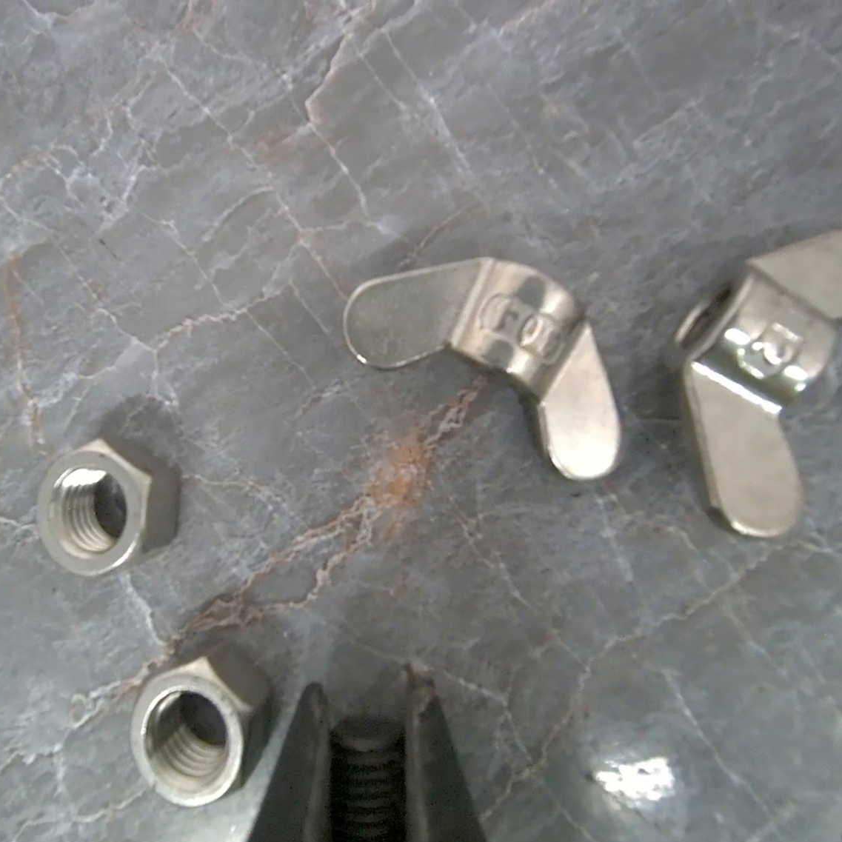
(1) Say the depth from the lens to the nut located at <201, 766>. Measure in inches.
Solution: 3.8 in.
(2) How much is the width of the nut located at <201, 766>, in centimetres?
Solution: 2.7 cm.
